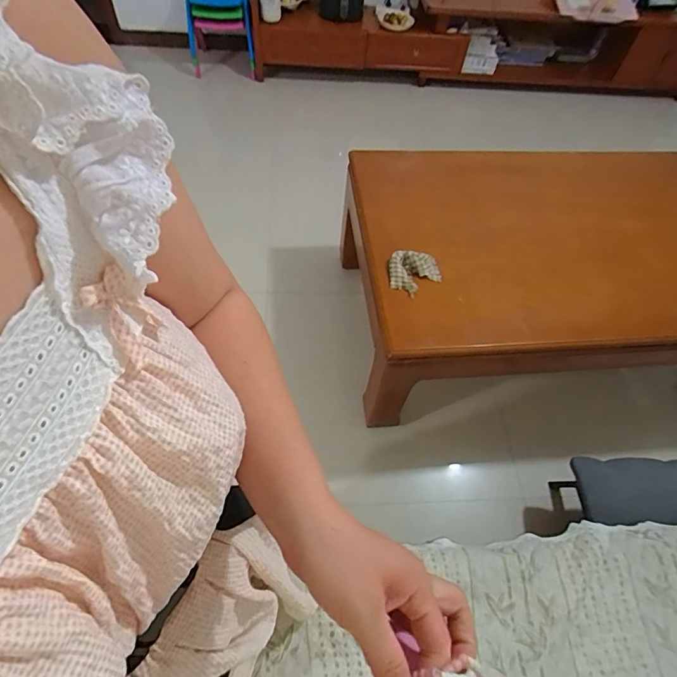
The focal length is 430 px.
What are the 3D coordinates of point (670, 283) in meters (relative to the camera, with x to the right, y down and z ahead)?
(0.913, -0.151, 1.173)

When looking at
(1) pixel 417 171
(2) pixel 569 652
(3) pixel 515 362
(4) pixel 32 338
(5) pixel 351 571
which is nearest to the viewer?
(4) pixel 32 338

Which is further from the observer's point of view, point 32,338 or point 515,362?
point 515,362

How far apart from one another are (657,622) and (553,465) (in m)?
0.562

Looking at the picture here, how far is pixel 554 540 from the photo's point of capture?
2.968ft

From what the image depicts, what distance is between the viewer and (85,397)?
19.1 centimetres

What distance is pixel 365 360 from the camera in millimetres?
1664

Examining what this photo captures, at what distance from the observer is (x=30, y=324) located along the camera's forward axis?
169mm

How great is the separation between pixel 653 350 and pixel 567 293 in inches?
10.56

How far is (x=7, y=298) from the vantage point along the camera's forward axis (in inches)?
6.33

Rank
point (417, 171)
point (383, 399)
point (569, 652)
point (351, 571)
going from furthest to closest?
point (417, 171) → point (383, 399) → point (569, 652) → point (351, 571)

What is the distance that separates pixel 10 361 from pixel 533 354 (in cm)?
113.8

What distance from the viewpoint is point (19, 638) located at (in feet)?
0.554

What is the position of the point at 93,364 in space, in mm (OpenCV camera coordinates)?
(-112, 12, 195)

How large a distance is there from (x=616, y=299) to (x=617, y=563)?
627 millimetres

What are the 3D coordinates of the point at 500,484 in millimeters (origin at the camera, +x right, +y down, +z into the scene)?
(512, 462, 1352)

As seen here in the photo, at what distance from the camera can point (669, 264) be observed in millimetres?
1215

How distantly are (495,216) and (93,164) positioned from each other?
1.266m

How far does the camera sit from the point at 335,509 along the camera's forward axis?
26.9 cm

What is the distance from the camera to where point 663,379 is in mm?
1595

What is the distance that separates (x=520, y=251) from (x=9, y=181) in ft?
4.081

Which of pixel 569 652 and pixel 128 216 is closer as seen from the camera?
pixel 128 216
